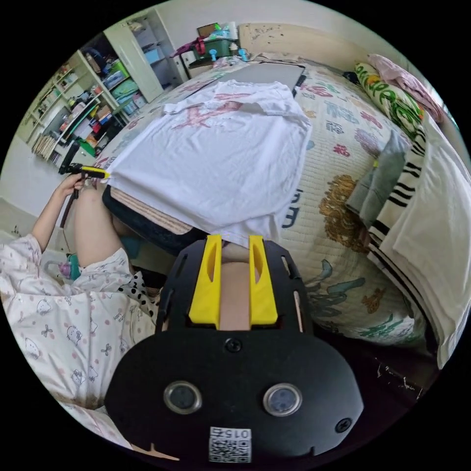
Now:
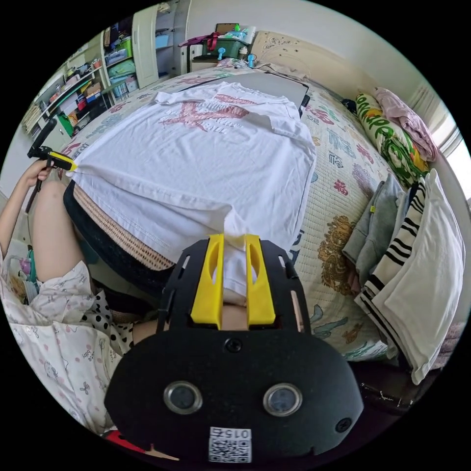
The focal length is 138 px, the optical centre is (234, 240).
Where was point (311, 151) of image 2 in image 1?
[306, 123]
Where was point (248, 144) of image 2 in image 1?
[244, 129]
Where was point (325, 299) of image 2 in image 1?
[333, 253]
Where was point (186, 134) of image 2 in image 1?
[194, 133]
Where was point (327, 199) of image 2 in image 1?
[326, 162]
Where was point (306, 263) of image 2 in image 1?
[308, 218]
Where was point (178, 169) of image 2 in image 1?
[191, 159]
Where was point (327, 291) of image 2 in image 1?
[334, 245]
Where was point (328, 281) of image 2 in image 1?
[334, 236]
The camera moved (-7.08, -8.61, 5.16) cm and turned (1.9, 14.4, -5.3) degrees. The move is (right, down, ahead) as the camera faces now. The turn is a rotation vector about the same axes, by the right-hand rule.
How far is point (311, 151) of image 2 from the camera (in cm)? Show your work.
Same point in image 1: (306, 123)
Lens distortion: too large to triangulate
Estimated depth ~ 40.4 cm
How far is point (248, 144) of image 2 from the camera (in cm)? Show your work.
Same point in image 1: (244, 129)
Lens distortion: too large to triangulate
Estimated depth ~ 35.2 cm
